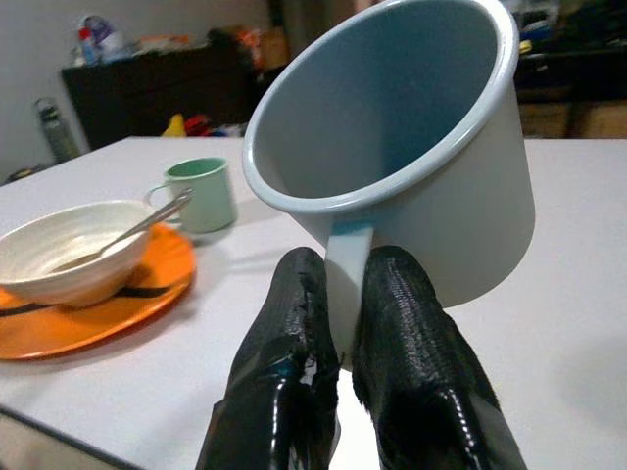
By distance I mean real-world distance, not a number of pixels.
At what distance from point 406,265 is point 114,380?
0.994 feet

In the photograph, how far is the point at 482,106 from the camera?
3.33 inches

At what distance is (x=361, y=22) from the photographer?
0.130m

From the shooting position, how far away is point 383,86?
5.76 inches

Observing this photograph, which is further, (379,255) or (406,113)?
(406,113)

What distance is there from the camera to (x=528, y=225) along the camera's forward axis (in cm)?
12.5

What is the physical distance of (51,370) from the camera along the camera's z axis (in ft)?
1.058

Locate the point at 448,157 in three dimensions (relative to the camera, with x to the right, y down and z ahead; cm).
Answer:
(2.8, -1.5, 8.3)

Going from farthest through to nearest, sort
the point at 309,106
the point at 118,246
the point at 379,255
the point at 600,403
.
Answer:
the point at 118,246 → the point at 600,403 → the point at 309,106 → the point at 379,255

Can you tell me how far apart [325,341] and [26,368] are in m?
0.363

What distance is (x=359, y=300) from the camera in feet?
0.275

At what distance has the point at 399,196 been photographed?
88mm

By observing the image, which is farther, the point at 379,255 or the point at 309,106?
the point at 309,106

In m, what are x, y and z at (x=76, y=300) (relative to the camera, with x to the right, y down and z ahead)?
(-0.216, 0.063, 0.364)

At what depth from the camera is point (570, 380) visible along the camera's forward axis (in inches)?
10.06

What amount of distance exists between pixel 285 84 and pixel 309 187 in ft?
0.122

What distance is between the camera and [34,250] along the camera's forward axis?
0.418m

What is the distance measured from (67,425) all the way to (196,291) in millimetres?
151

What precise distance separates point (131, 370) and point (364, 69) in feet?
0.951

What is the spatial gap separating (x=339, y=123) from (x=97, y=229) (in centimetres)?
38.3

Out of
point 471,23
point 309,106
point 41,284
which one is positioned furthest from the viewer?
point 41,284

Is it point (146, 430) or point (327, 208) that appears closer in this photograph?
point (327, 208)

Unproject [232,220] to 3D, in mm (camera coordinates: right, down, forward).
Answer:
(-105, -14, 523)
